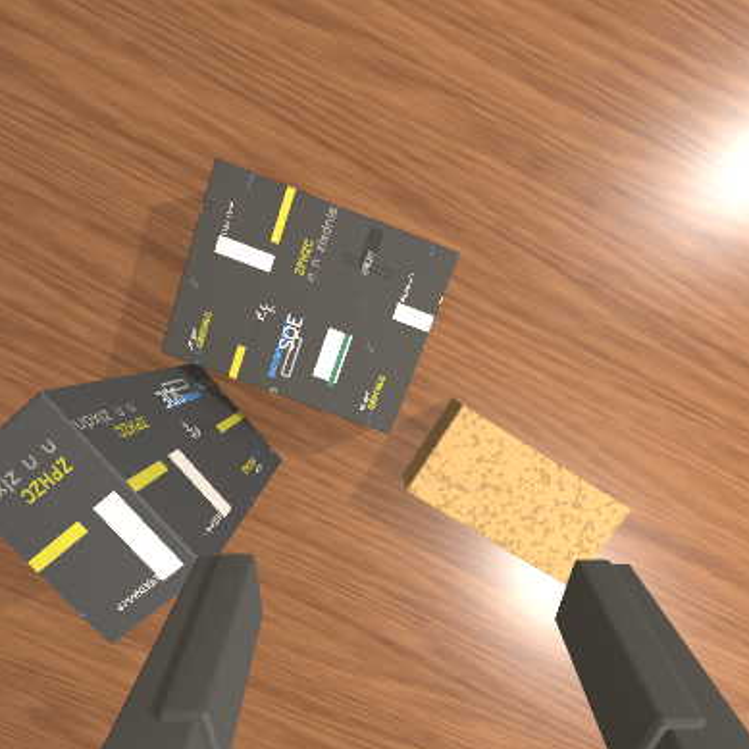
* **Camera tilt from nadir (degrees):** 5 deg
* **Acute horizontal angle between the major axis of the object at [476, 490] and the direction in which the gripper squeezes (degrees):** 30 deg
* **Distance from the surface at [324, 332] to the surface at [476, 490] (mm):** 125 mm
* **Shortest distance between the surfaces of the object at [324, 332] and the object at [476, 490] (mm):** 27 mm
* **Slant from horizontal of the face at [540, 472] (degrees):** 0 deg
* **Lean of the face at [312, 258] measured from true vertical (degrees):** 90 deg
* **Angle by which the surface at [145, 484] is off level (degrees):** 89 deg
